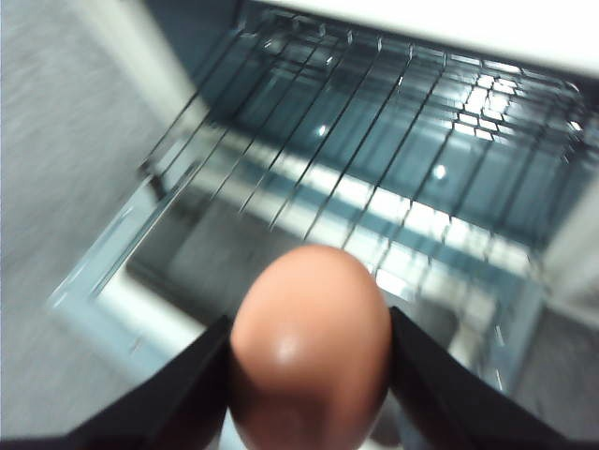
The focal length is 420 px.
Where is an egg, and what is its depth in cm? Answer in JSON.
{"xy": [311, 333], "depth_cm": 9.3}
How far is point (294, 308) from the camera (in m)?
0.097
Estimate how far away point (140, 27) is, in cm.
25.6
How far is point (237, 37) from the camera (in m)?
0.351
